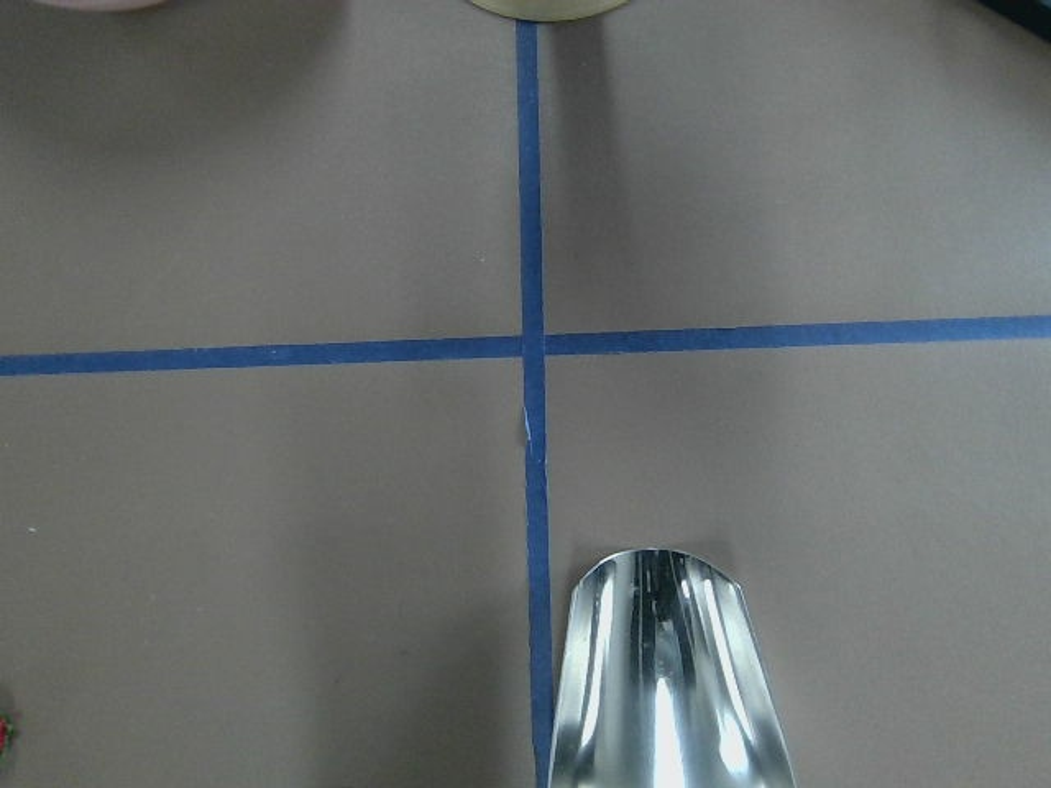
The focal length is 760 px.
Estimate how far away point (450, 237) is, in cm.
36.0
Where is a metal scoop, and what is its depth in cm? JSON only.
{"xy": [665, 706], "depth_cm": 31.3}
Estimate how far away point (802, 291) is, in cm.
34.6
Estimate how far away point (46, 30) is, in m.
0.383
